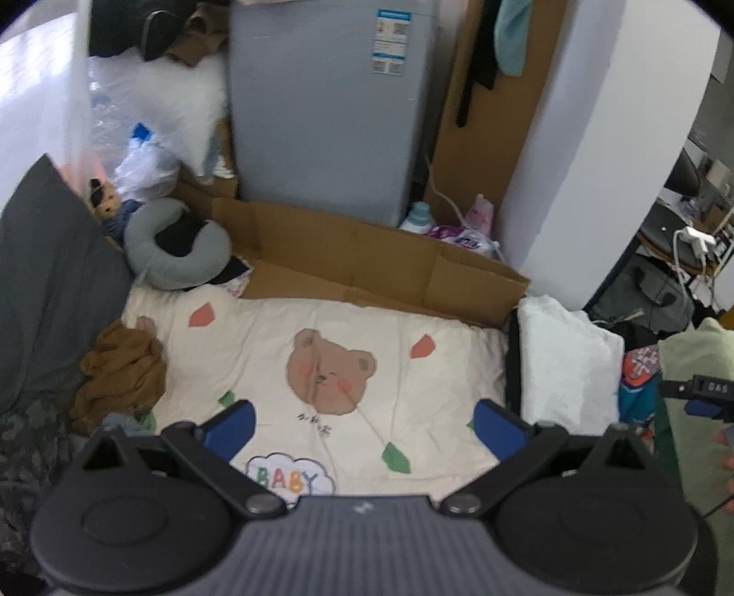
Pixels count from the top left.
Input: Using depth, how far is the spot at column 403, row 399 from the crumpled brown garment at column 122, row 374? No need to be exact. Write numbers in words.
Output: Sixty-four centimetres
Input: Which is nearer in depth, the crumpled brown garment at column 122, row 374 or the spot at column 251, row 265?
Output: The crumpled brown garment at column 122, row 374
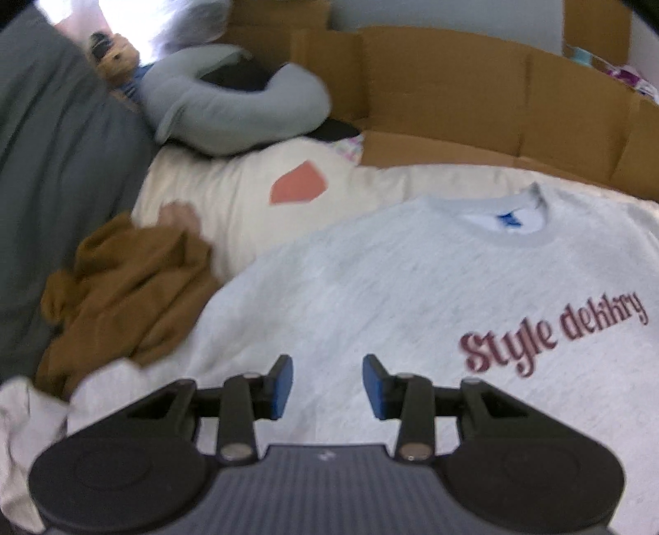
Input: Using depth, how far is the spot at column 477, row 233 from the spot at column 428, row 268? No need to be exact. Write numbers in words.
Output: Eight centimetres
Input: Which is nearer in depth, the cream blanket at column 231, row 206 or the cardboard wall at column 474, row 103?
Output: The cream blanket
